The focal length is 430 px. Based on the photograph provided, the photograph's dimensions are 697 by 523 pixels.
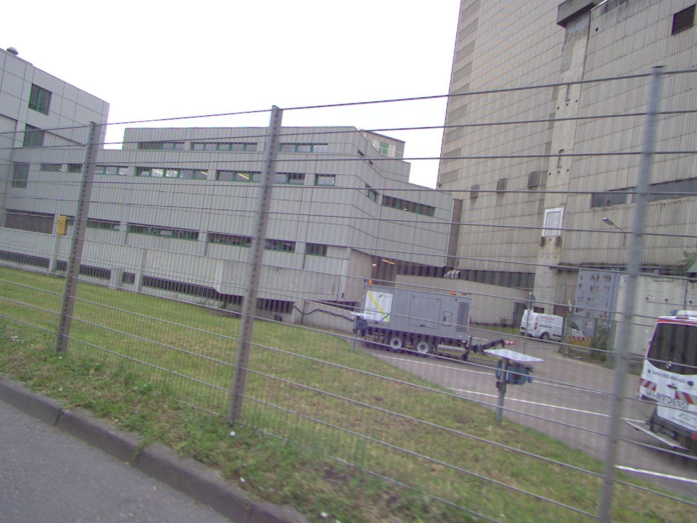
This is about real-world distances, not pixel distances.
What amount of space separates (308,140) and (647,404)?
8.23 m

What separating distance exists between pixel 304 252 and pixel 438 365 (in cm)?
1348

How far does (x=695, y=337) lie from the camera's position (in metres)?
2.07

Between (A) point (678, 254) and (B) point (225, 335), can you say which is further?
(A) point (678, 254)

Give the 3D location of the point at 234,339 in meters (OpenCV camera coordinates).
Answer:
(-2.99, 1.96, 11.16)

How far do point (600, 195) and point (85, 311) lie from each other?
13.4 meters

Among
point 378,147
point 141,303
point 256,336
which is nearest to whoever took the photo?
point 378,147

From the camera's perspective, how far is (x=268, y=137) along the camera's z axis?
11.2 ft

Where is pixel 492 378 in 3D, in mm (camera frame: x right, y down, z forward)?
(4424, 3453, 13138)

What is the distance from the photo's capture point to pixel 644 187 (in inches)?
85.7

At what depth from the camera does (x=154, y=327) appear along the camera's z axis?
11281mm

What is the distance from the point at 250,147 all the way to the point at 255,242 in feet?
2.46

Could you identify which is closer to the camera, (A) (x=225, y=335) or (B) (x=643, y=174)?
(B) (x=643, y=174)

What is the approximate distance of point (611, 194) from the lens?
7.34 feet

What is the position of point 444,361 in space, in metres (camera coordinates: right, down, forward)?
(3.49, 3.49, 15.51)

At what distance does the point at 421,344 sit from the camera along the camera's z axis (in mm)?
15821

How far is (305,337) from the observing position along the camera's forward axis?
14.7 meters

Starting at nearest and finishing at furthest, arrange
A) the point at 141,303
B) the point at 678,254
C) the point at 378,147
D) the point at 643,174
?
1. the point at 643,174
2. the point at 378,147
3. the point at 141,303
4. the point at 678,254

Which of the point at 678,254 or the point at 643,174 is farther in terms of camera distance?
the point at 678,254

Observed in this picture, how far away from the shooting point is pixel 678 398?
7.19 metres

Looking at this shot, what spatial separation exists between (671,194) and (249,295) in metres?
2.72

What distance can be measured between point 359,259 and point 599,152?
24924 millimetres

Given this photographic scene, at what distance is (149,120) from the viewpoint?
416 centimetres
